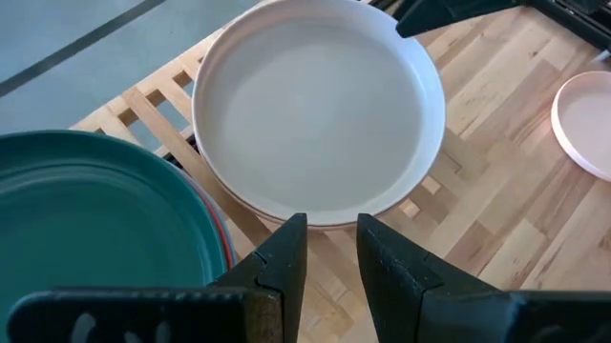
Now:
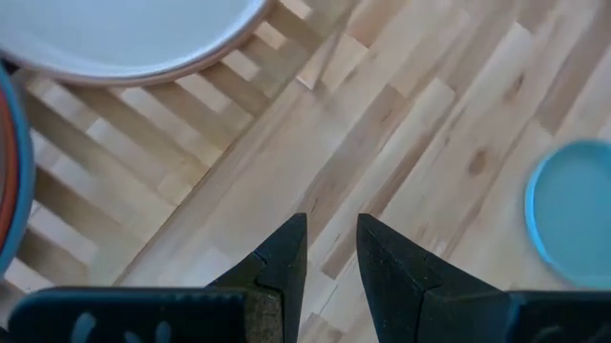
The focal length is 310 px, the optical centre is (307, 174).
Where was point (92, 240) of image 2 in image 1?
out of view
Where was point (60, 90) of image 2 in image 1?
[244, 239]
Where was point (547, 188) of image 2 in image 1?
out of view
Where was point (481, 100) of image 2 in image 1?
[574, 246]
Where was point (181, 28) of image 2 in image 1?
[342, 199]
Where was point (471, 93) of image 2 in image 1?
[561, 238]
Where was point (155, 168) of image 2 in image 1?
[309, 315]
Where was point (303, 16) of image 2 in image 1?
[435, 193]
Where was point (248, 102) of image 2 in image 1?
hidden
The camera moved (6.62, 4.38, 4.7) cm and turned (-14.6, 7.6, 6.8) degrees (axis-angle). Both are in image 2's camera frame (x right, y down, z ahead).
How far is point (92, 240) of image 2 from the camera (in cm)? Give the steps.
Same point in image 1: out of view, so can't triangulate
Depth ≈ 16.5 cm
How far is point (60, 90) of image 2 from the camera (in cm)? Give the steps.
Same point in image 1: (244, 239)
Lens distortion: small
Corrected for the turn = (244, 239) rotated by (14.6, -7.6, -6.8) degrees = (205, 170)
Disparity in x = 205 - 60 = 145 px
Pixels from centre = 205 - 307 = -102 px
Depth = (focal length × move right - pixels from centre × move ahead) / disparity = (310 × 6.62 - (-102) × 4.7) / 145 = (2052.2 - (-479.4)) / 145 = 2531.6 / 145 = 17.5 cm
